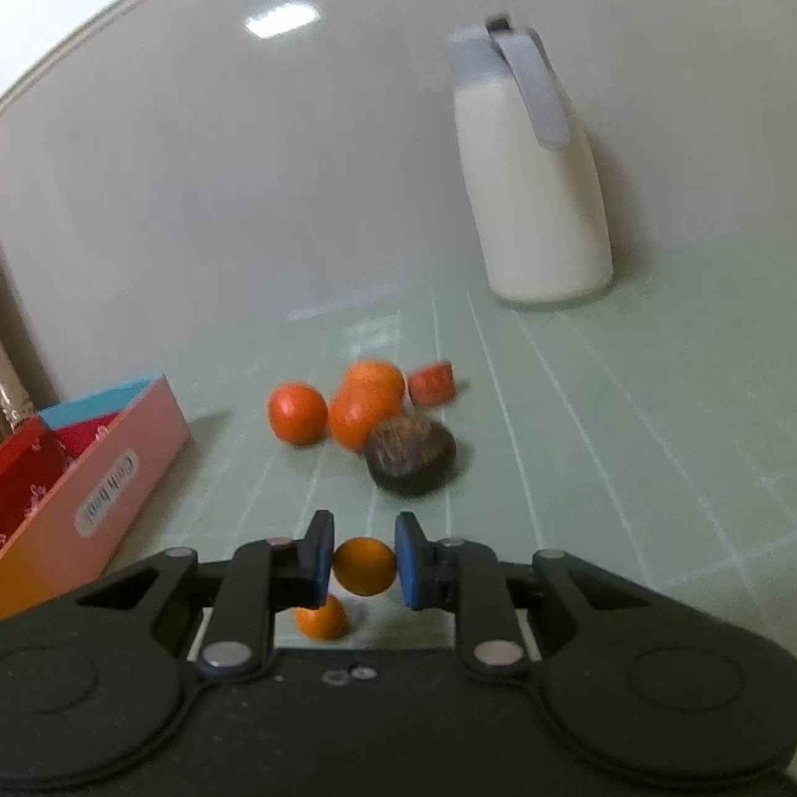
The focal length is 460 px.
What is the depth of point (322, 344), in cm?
47.0
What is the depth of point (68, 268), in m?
0.576
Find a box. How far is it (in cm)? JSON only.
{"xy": [47, 507], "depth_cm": 19.4}
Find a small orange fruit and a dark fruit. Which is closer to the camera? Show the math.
Small orange fruit: at (298, 410), depth: about 27.8 cm
Dark fruit: at (408, 452), depth: about 21.1 cm
Comparison: 21.1 < 27.8
Closer to the camera: dark fruit
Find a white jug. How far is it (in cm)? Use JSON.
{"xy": [528, 167], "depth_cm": 32.2}
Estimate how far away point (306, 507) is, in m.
0.235
